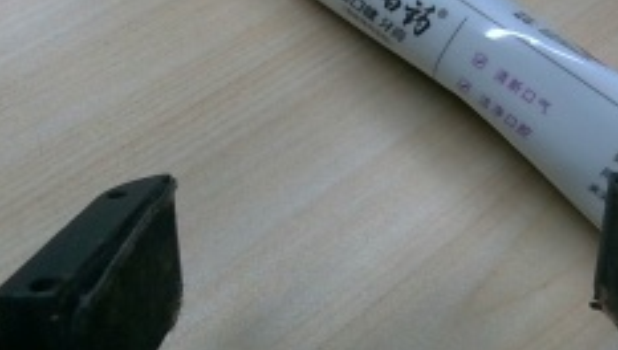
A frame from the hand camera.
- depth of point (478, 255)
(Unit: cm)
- around 13.2cm
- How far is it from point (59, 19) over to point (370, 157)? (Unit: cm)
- around 9.9cm
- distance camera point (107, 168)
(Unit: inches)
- around 5.7in
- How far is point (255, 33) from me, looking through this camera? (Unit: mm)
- around 165mm
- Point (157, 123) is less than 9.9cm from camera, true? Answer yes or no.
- no
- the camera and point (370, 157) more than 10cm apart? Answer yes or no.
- yes
